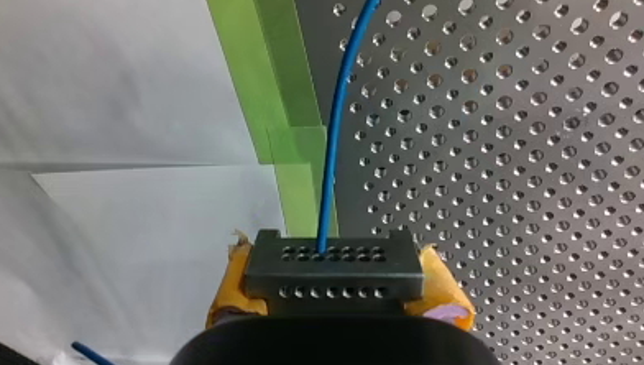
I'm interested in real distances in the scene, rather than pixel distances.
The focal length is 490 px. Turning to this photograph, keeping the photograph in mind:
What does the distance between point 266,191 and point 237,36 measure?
11.3 cm

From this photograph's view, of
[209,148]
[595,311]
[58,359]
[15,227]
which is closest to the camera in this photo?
[209,148]

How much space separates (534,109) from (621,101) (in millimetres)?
50

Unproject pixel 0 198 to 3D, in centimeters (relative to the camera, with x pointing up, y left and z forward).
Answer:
(-1.3, 26.5, 41.2)

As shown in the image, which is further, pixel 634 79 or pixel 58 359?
pixel 58 359

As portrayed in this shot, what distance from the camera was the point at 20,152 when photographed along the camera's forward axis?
0.38m

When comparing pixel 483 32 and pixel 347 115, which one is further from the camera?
pixel 347 115

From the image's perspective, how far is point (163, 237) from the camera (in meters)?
0.41

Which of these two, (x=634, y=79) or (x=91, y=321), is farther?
(x=91, y=321)

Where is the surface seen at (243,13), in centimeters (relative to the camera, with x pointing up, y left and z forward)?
(9.9, 4.6, 29.4)

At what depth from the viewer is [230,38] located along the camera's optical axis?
0.30 metres

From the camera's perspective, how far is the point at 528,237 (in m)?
0.36

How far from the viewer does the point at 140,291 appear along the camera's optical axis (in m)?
0.46

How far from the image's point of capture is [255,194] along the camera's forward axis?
14.45 inches

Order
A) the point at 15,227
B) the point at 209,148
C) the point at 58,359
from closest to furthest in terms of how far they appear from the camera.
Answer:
the point at 209,148 → the point at 15,227 → the point at 58,359

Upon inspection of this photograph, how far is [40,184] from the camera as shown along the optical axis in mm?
387

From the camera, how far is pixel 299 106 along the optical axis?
32.3 cm

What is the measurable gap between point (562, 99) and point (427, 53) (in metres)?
0.09

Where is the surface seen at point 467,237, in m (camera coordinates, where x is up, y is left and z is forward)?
(-0.041, -0.108, 0.365)

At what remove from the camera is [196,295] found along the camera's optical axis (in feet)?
1.48

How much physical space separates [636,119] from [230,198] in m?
0.28

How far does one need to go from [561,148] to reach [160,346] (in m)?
0.42

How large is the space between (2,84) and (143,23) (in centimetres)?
12.5
